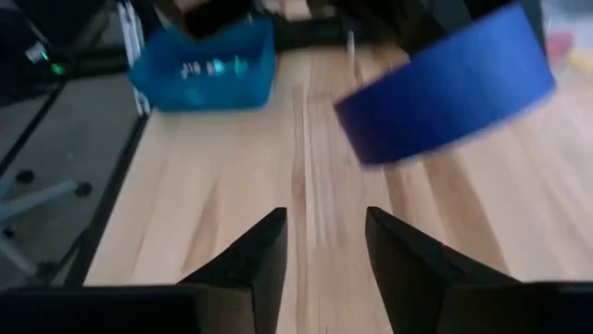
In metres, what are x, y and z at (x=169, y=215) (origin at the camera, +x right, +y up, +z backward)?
(-0.149, -0.054, -0.335)

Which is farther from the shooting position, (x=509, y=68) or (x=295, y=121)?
(x=295, y=121)

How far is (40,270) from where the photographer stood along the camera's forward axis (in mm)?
1152

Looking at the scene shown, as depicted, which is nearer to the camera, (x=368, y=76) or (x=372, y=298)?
(x=372, y=298)

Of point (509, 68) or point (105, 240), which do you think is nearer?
point (509, 68)

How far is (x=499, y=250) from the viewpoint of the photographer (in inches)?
10.60

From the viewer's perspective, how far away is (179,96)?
16.36 inches

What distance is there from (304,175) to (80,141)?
72.30 inches

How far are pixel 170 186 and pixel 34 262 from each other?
131.2cm

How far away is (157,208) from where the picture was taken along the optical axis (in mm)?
344

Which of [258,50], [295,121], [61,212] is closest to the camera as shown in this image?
[295,121]

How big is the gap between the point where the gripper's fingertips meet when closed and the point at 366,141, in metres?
0.031

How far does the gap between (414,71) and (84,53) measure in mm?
664

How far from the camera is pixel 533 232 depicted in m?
0.275

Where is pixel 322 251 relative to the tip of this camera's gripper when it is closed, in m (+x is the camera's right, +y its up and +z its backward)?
(0.010, -0.063, -0.181)

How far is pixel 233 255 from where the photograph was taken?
70mm

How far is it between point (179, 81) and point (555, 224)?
0.448 m

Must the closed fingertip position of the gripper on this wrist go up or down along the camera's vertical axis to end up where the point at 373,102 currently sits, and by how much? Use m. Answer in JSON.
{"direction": "up", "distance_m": 0.038}

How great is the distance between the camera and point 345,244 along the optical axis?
0.291 m

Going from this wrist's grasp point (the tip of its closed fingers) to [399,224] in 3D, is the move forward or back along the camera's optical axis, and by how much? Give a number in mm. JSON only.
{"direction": "back", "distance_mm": 20}

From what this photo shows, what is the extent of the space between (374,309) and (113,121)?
1935 millimetres

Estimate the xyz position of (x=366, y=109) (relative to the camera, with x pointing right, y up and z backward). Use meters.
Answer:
(0.020, 0.018, -0.092)

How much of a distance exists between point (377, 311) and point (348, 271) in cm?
4.1

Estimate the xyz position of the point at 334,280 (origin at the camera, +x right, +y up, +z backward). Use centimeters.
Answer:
(2.9, -10.3, -27.2)

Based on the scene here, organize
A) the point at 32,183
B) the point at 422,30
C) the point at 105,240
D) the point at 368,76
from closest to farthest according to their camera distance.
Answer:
the point at 422,30 → the point at 105,240 → the point at 368,76 → the point at 32,183

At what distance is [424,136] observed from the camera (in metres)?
0.085

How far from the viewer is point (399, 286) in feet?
0.254
